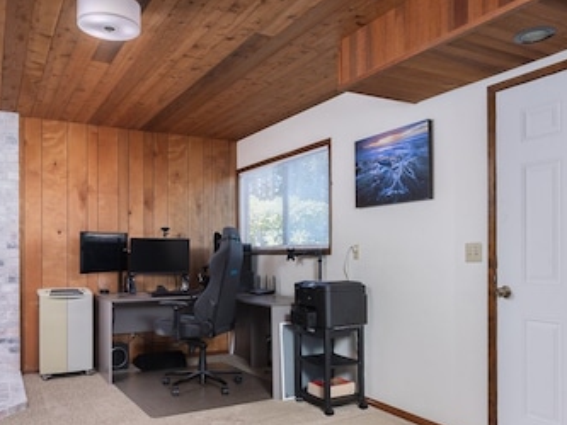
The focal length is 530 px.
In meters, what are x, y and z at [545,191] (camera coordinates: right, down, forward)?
(1.37, -0.10, 2.77)

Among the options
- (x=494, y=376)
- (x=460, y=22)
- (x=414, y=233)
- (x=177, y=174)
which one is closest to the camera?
(x=460, y=22)

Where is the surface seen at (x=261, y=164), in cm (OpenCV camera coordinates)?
(-23, -49, 557)

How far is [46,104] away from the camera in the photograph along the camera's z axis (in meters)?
4.68

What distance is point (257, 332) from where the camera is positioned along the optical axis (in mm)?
5209

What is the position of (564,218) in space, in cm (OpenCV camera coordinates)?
(142, 4, 267)

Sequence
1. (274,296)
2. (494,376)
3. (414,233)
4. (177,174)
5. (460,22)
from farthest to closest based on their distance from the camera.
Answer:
(177,174) > (274,296) > (414,233) > (494,376) > (460,22)

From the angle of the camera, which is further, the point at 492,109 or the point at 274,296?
the point at 274,296

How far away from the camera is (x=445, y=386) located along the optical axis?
3.27 m

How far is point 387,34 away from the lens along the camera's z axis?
285 centimetres

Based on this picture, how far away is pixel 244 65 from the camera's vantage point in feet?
12.2

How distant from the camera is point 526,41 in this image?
2547 millimetres

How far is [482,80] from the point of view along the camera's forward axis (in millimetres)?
3135

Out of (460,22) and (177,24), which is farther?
(177,24)

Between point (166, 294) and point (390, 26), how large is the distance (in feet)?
10.5

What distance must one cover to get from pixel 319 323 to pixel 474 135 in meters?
1.63

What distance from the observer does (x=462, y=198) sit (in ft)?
10.7

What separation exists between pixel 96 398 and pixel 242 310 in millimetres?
1813

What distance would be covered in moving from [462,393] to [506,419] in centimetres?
32

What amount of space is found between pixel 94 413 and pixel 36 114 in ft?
9.37

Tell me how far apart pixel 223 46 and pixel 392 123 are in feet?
4.22

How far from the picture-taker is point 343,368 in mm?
4027

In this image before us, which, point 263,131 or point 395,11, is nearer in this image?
point 395,11
